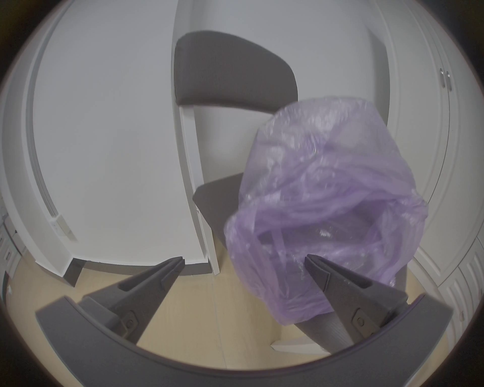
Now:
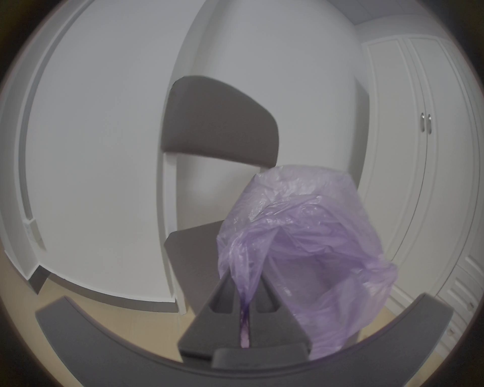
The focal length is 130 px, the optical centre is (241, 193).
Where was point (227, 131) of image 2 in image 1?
[241, 78]
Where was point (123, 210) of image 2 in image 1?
[147, 176]
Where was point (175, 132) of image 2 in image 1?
[188, 84]
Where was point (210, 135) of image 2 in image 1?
[224, 83]
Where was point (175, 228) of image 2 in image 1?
[202, 182]
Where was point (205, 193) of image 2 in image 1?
[225, 153]
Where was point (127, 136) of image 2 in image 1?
[139, 102]
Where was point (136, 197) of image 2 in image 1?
[158, 159]
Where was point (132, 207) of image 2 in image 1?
[156, 171]
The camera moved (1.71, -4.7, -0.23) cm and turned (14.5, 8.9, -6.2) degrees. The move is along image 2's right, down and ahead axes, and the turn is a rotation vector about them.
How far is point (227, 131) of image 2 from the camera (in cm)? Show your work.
Same point in image 1: (241, 78)
Lens distortion: too large to triangulate
Estimated depth ≈ 30.8 cm
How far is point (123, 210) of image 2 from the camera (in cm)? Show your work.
Same point in image 1: (147, 176)
Lens distortion: too large to triangulate
Estimated depth ≈ 25.9 cm
